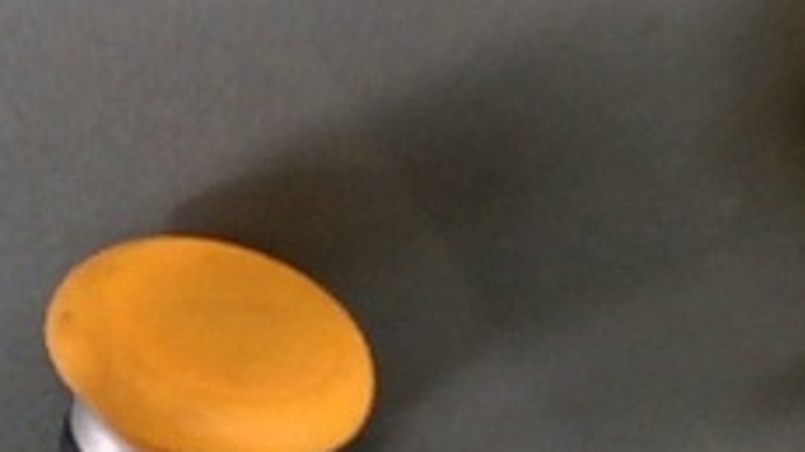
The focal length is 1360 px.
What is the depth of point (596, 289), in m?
0.17
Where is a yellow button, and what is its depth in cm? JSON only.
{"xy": [204, 345], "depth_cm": 16.1}
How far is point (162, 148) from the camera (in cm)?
17.3
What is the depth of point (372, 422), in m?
0.19
